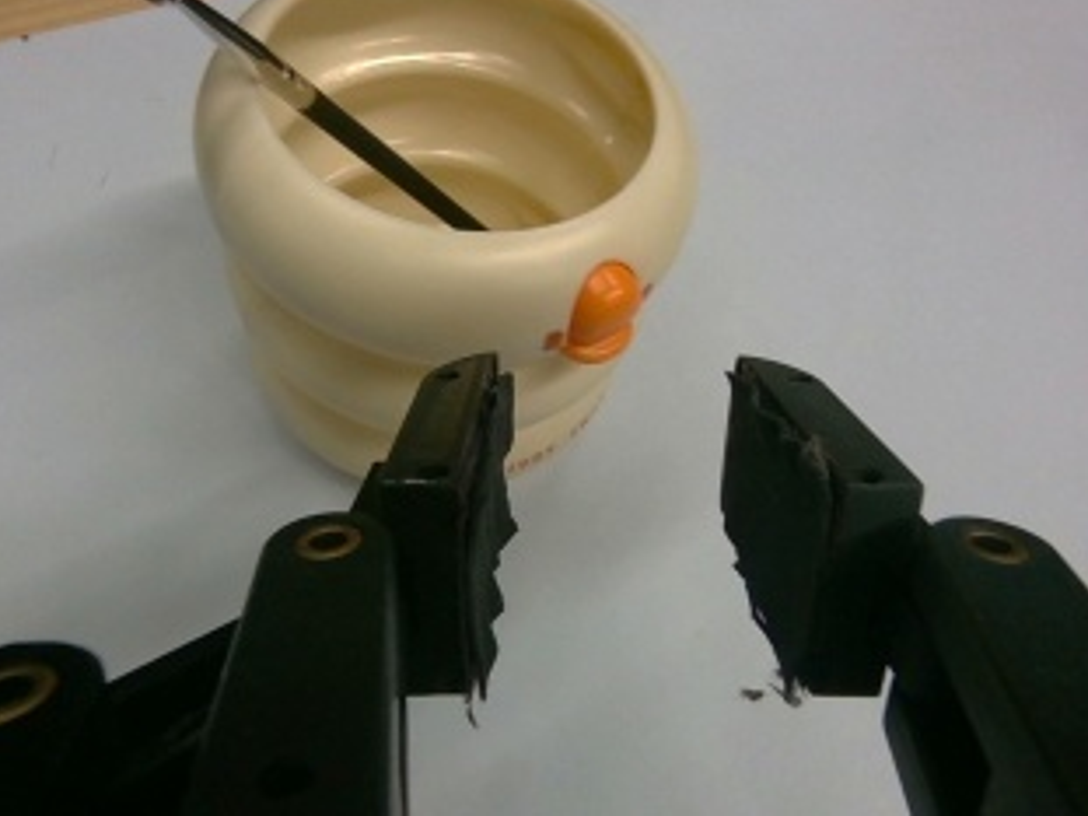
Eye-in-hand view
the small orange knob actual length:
0.8 inches
